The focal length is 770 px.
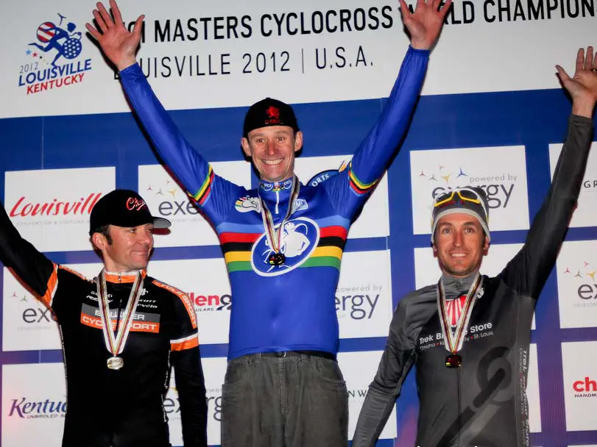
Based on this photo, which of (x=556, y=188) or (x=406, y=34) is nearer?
(x=556, y=188)

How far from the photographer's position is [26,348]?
3911 millimetres

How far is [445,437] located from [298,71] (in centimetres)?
207

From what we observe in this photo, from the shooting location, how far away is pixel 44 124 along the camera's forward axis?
4091 millimetres

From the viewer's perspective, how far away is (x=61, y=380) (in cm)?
387

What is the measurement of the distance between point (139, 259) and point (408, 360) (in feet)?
3.89

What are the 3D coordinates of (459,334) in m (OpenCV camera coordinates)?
(0.62, 0.43, 3.01)

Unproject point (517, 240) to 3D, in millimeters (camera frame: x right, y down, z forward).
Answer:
(1097, 83, 3912)

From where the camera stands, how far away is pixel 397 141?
3.10 meters

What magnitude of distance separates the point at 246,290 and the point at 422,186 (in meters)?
1.33

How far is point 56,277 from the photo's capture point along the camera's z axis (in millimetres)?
3150

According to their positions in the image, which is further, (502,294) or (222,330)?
(222,330)

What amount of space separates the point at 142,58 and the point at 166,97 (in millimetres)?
260

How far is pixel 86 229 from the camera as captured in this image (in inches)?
157

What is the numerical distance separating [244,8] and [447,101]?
119 cm

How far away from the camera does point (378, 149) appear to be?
310cm

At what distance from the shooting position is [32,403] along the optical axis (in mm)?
3864

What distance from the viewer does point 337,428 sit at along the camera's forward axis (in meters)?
2.81

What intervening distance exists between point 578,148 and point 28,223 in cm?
270

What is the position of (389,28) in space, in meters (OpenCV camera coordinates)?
(0.48, -1.03, 4.09)

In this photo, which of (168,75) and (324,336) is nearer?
(324,336)
